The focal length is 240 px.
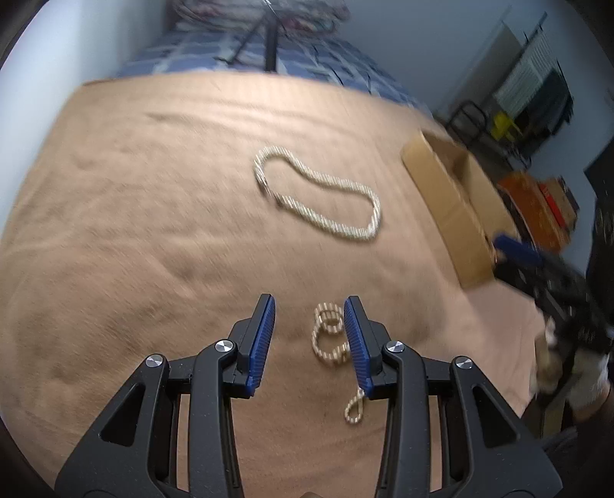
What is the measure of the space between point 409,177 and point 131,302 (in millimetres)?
402

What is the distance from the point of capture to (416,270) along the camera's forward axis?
25.6cm

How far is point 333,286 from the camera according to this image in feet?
0.70

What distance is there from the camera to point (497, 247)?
175mm

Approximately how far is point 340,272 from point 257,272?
0.255 ft

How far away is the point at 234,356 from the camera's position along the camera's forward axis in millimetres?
71

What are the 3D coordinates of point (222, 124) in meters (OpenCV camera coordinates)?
(-0.116, -0.161, 0.282)

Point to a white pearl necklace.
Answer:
(319, 194)

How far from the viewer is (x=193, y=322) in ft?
0.53

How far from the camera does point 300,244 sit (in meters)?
0.23

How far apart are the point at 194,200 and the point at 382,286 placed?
0.680 ft

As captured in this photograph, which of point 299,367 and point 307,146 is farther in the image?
point 307,146

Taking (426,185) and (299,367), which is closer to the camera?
(299,367)

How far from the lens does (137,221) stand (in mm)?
181

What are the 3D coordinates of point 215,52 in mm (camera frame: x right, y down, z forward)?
(-257, -531, 465)

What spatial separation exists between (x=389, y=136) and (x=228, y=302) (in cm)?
40.7

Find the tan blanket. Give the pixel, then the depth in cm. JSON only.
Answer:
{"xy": [134, 230], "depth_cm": 17.7}

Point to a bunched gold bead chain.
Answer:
(329, 337)

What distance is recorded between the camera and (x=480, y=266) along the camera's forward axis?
236mm

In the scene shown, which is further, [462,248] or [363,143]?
[363,143]
